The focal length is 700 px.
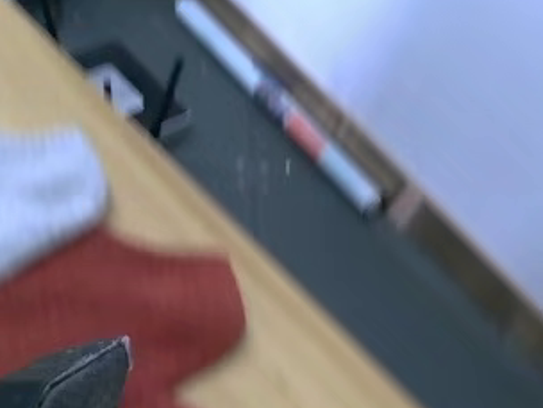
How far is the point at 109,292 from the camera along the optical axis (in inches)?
12.54

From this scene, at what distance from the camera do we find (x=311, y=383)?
33.7 cm

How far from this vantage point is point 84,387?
0.286ft

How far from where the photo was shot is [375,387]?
34.3cm

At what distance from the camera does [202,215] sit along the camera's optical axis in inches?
15.01

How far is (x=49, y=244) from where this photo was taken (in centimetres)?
31.9

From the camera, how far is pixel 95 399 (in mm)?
92

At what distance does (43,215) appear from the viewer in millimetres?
327

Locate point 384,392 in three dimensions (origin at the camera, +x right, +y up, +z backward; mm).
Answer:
(57, -95, -341)

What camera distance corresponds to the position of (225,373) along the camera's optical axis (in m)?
0.328
